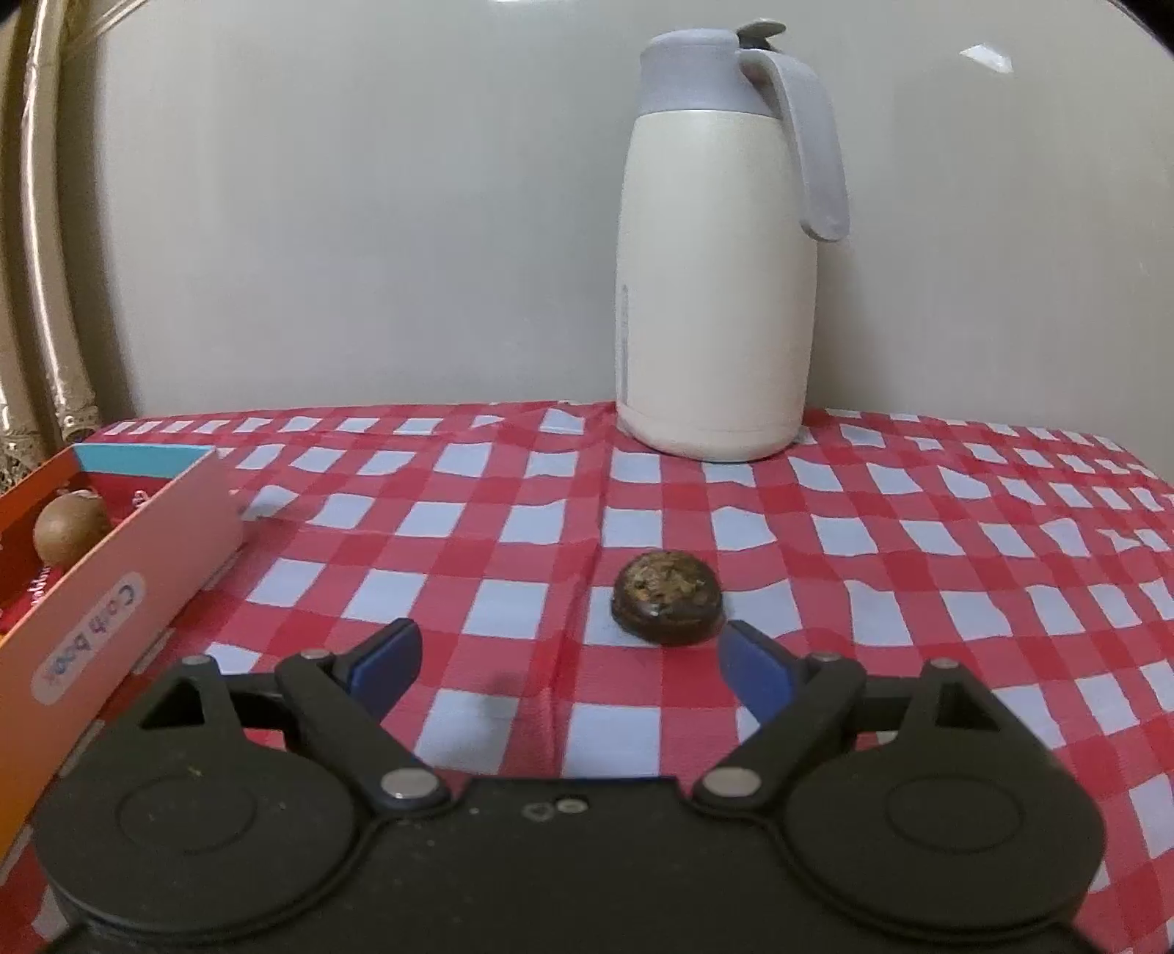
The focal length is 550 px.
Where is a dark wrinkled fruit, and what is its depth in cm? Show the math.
Location: (668, 598)
Opposite edges: (612, 598), (723, 598)
Size in pixels = 723 − 612 = 111 px
True size ≈ 4.2 cm
Distance from the camera = focal length × true size ÷ size in pixels = 550 × 4.2 ÷ 111 = 20.8 cm
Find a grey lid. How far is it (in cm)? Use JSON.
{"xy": [695, 80], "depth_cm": 22.8}
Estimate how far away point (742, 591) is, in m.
0.224
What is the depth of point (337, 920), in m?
0.035
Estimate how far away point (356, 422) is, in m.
0.405
